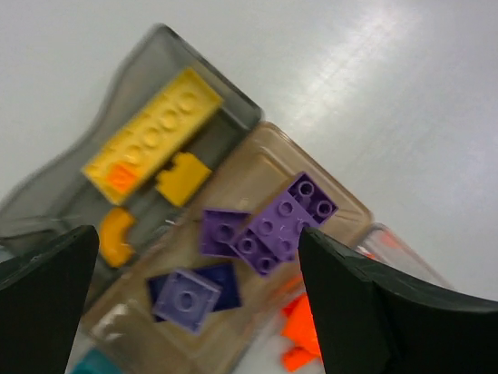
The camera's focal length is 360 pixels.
> With y growing downward, would a filter keeping objects whose y is greater than the y of the small orange plastic brick at <295, 358> keep the purple brick at <188, 297>?
no
> If someone said the small orange plastic brick at <295, 358> is to the right of the purple brick at <188, 297> in this photo, would they be wrong?
no
> In the camera image, is it false that the purple brick at <188, 297> isn't on the small orange plastic brick at <295, 358>'s left?
yes
